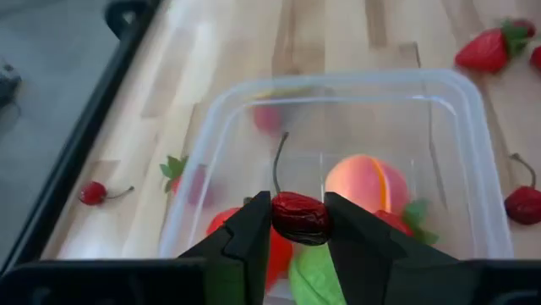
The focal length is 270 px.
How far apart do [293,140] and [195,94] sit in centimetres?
14.2

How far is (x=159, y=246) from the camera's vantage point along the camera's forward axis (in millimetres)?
237

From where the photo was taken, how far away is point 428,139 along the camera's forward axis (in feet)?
0.70

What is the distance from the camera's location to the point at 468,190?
7.47 inches

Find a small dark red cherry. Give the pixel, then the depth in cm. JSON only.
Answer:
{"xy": [301, 218], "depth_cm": 9.3}

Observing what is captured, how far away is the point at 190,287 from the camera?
3.5cm

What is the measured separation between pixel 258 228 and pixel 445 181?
0.18m

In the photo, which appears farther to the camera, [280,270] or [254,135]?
[254,135]

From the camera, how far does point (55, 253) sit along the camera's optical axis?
10.52 inches

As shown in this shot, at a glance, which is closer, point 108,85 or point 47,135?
point 108,85

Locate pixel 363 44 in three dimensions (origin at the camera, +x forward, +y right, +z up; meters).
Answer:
(0.282, 0.094, 0.115)

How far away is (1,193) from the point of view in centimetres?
166.9

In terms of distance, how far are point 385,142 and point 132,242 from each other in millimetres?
239

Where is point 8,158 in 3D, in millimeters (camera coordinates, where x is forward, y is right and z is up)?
(1816, -1776, -16)

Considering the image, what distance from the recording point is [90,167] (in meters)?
0.31

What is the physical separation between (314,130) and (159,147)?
167 mm

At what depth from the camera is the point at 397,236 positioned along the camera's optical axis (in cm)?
6.9

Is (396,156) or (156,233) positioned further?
(156,233)
